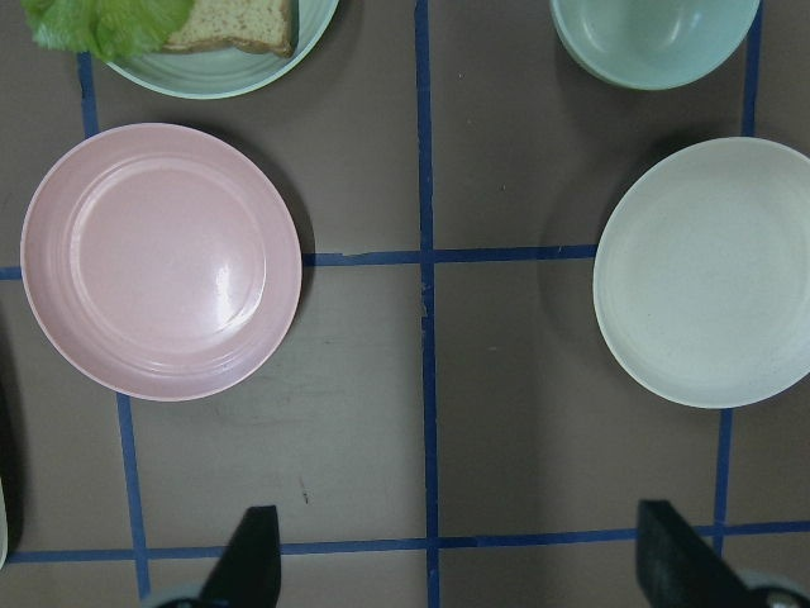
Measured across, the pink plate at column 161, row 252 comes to 8 inches.
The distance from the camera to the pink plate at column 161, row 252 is 17 inches.
